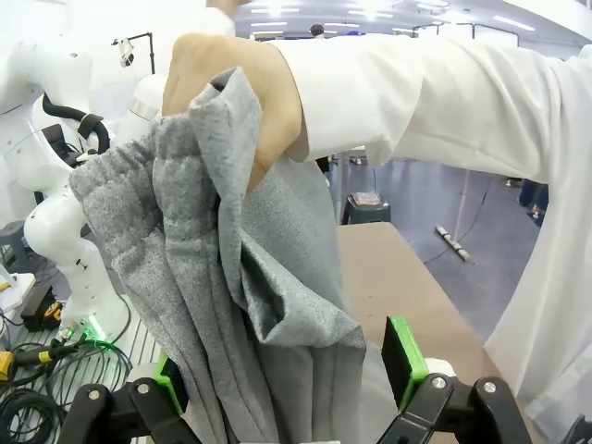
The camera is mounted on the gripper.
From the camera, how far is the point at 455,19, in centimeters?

Approximately 414 cm.

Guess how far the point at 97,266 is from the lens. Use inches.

It's 27 in away.

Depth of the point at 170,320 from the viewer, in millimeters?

99 mm.

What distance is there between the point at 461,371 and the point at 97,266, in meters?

It's about 0.80 m.

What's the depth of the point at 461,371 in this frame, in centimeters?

50 cm, roughly.

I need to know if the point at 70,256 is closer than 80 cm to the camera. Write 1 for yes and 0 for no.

1

